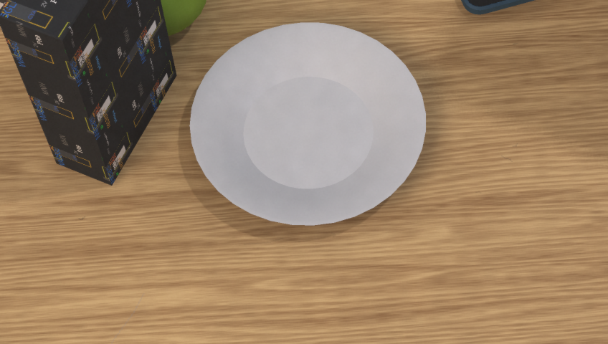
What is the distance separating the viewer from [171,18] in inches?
32.40

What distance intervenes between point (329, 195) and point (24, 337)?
202 mm

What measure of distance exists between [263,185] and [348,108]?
79 mm

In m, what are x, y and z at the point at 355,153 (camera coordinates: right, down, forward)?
(0.033, -0.012, 0.810)

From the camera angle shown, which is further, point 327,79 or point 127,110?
point 327,79

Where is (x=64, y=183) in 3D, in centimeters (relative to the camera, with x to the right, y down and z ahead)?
(-15.1, 0.7, 81.0)

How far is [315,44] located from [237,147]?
8.8 cm

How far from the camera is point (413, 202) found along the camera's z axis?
31.38 inches

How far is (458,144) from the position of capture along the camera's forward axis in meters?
0.82

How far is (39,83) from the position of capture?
2.377 ft

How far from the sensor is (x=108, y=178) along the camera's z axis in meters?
0.80

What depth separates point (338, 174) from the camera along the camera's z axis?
80.3 cm

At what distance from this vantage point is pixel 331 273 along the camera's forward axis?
77.6cm

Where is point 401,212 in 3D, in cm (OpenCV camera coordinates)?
(6.0, 2.5, 79.4)

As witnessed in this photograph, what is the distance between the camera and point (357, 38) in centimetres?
83.5

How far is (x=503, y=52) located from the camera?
0.85 metres

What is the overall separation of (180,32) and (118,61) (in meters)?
0.12

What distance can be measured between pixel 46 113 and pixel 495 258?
0.922ft

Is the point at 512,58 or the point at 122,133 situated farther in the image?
the point at 512,58

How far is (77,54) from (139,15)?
0.07 m
